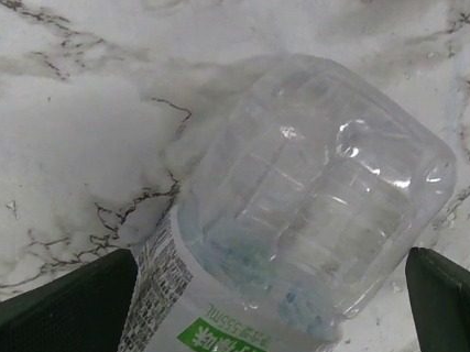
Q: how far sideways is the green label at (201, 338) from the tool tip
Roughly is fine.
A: left: 19 millimeters
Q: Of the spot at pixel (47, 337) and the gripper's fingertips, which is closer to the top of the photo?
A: the gripper's fingertips
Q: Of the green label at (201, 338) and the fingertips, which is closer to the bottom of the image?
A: the green label at (201, 338)
